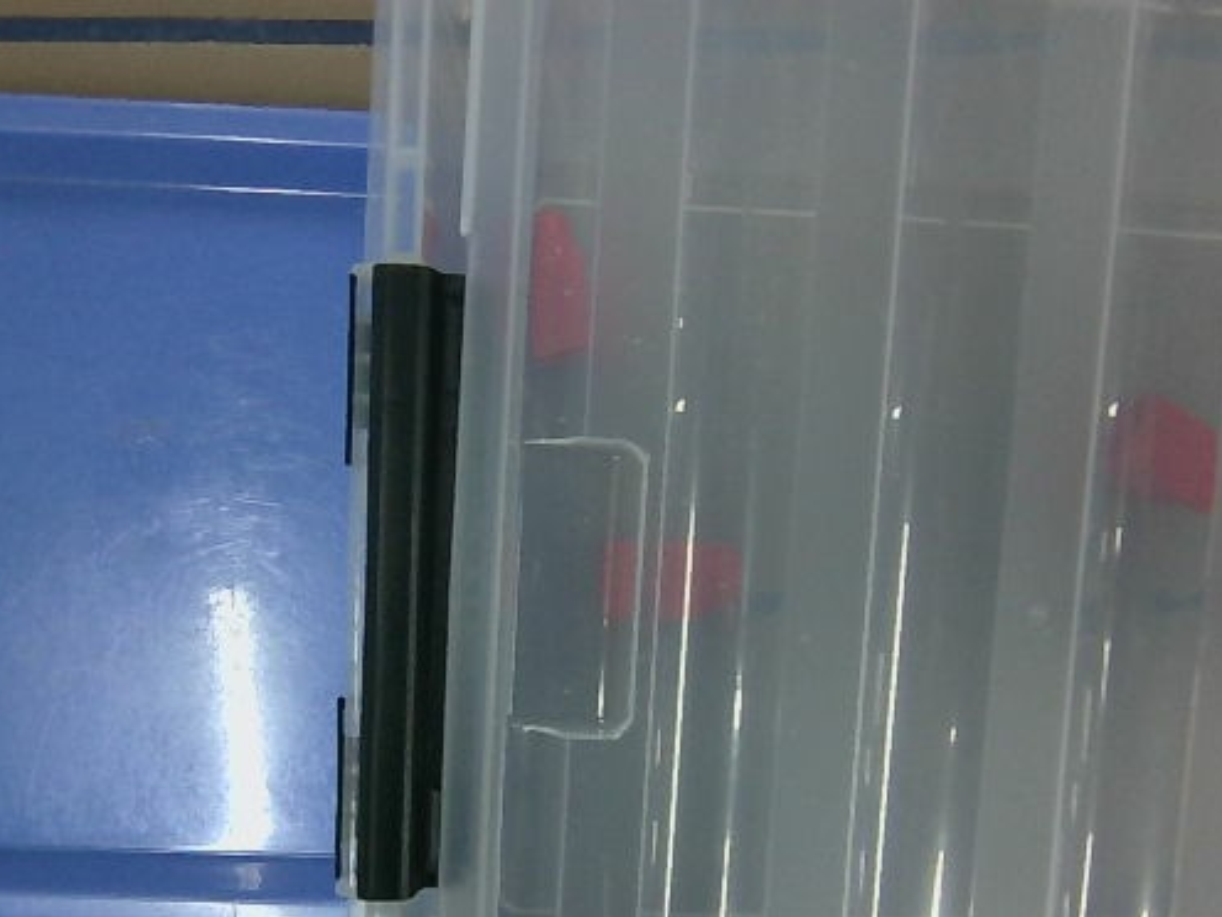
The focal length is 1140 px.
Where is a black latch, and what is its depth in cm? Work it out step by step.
Position in the image: (417, 301)
Edge pixels: (383, 899), (412, 264)
Apparent span = √((412 − 383)² + (899 − 264)²) = 636 px
True span ≈ 17.6 cm
Distance from the camera = focal length × true span ÷ apparent span = 1140 × 17.6 ÷ 636 = 31.5 cm
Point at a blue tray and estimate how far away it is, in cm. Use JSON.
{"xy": [72, 309], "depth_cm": 47.7}
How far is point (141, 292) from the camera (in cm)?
47.7
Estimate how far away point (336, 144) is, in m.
0.451
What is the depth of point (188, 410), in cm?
48.2
